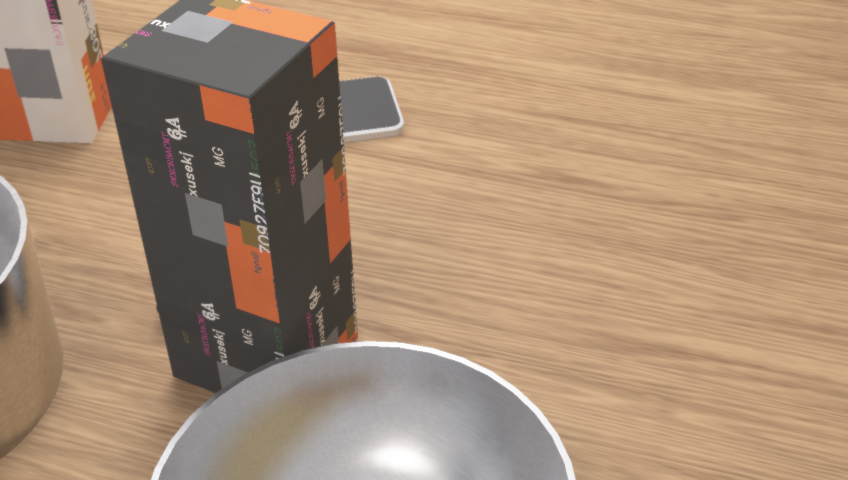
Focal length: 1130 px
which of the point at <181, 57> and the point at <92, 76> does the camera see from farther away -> point at <92, 76>
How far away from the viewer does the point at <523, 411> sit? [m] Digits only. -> 0.525
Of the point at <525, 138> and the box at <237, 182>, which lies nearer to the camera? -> box at <237, 182>
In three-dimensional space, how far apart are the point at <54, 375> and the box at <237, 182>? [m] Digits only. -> 0.187
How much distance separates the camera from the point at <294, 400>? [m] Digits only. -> 0.553
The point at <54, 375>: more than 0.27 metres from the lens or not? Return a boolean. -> True
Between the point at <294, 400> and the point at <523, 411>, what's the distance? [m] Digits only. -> 0.113
